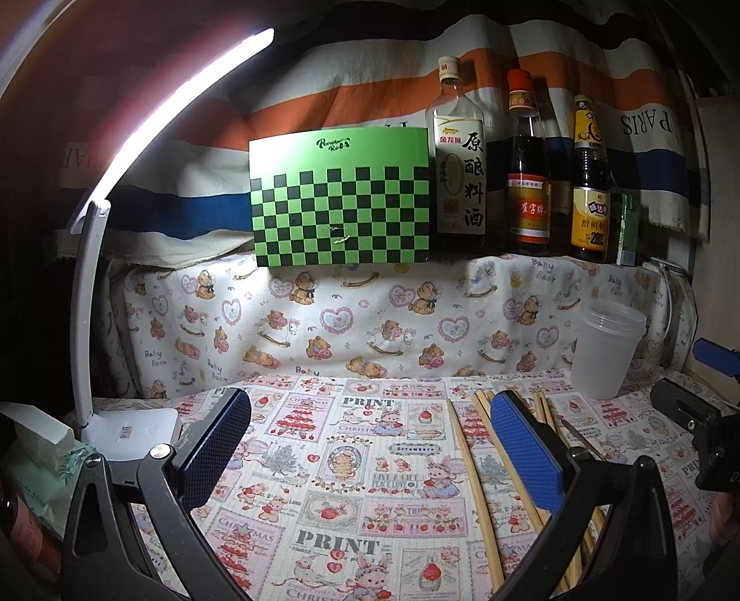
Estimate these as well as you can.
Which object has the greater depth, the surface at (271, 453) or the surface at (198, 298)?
surface at (198, 298)
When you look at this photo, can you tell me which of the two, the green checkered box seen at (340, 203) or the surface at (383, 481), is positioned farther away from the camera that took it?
green checkered box seen at (340, 203)
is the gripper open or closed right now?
it's open
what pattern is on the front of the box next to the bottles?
a checkerboard pattern
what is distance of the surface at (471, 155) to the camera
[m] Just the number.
0.273
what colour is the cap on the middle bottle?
red
